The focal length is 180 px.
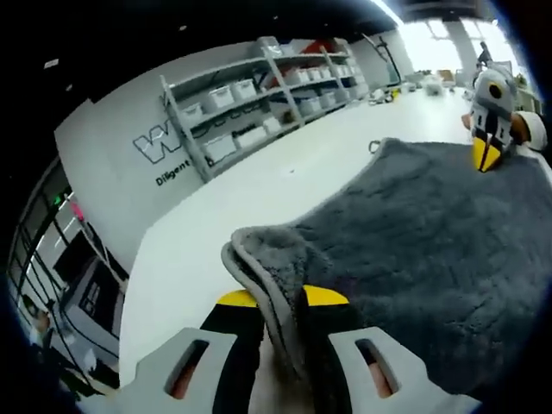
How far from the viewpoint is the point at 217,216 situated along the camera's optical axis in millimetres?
404

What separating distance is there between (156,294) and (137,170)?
7.730 feet

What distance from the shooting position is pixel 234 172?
0.73 m

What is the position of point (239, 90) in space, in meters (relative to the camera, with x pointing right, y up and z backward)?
(-0.480, 1.388, -1.841)

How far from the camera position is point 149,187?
1950 mm

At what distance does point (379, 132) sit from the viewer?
41.7 cm

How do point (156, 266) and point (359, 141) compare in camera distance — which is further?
point (359, 141)

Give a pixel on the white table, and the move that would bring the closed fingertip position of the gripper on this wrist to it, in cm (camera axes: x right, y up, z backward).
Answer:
(259, 208), offset (-3.5, 4.8, -21.7)

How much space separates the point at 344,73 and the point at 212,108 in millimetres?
3090

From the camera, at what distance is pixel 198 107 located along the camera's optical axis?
1.76 metres

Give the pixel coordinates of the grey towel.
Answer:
[414,250]

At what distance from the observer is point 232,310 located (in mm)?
88

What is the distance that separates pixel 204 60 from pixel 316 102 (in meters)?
2.01

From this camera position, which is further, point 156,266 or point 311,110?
point 311,110

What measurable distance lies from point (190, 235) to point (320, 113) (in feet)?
9.88

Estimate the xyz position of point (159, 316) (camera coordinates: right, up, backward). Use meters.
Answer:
(-0.172, -0.158, -0.186)

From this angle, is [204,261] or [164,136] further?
[164,136]

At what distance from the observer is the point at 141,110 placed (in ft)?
5.58

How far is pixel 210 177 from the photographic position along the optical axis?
1.89 m
